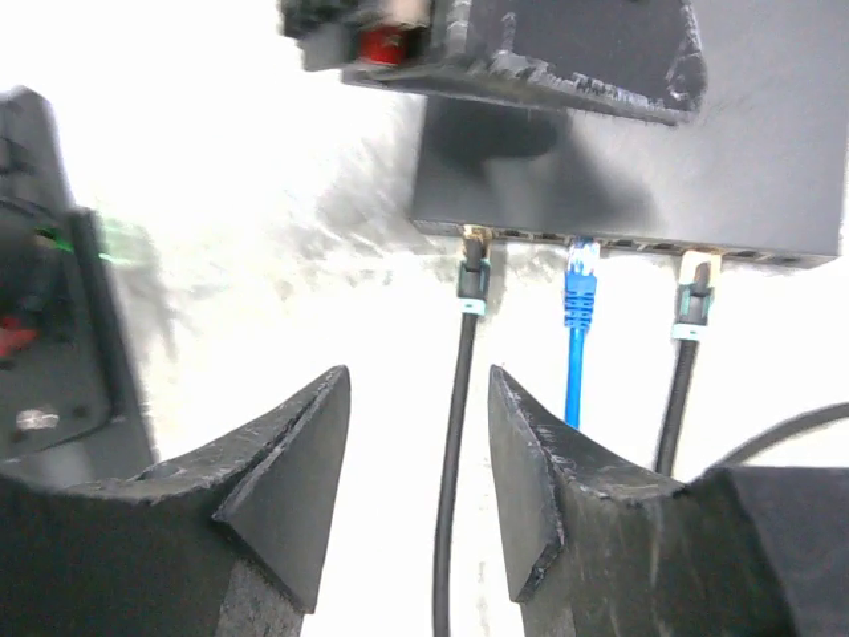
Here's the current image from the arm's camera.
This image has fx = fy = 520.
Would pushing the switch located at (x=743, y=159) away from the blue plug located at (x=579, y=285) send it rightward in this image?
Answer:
yes
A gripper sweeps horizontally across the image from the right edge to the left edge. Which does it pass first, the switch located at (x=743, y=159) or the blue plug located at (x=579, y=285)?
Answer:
the switch
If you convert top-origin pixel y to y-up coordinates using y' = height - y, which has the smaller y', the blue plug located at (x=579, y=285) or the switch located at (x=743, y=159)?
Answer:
the blue plug
